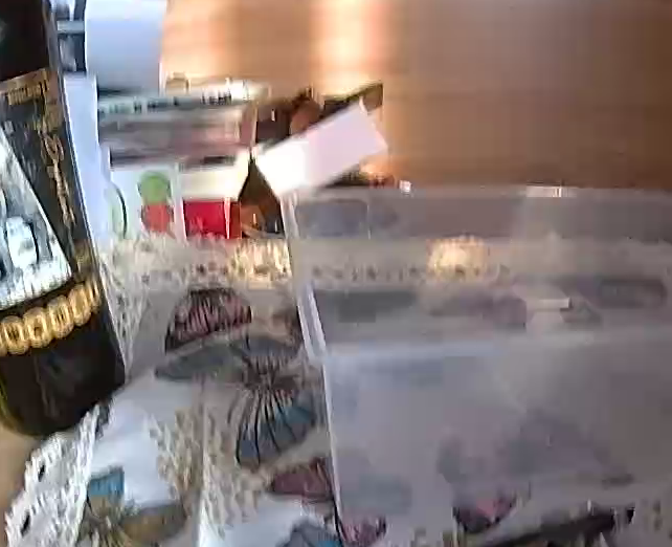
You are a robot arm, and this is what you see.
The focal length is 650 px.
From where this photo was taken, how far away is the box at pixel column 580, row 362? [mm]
roughly 195 mm

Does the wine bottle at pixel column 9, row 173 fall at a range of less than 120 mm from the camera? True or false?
false

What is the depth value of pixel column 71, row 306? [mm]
roughly 275 mm

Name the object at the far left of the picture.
A dark bottle

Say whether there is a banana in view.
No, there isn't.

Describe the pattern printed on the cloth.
The cloth is printed with colourful butterflies.

